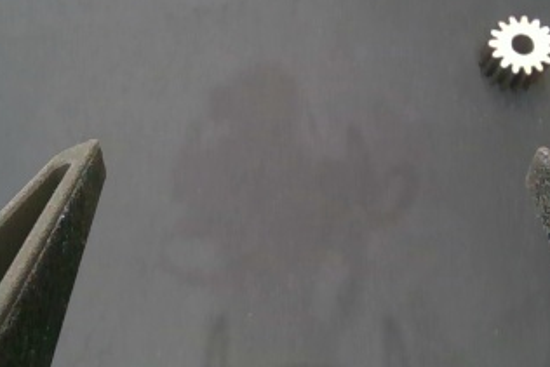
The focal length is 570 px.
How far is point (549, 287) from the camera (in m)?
0.346
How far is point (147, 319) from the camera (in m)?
0.354
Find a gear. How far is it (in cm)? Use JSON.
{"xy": [519, 51], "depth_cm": 37.4}
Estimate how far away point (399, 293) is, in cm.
35.0
